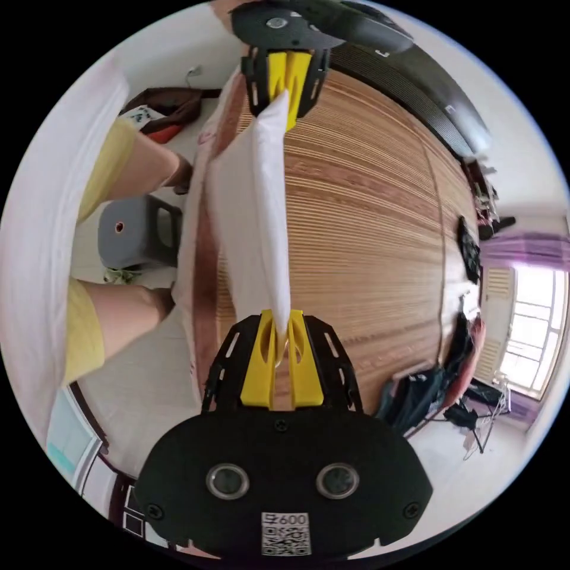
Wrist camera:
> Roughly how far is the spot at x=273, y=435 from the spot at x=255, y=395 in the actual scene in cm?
2cm
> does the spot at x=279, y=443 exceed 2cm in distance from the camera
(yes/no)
yes
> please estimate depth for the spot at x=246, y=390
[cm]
6cm
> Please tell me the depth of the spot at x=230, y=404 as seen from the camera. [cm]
6cm
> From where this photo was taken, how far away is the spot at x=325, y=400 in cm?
6cm
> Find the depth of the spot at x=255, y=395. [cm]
6cm
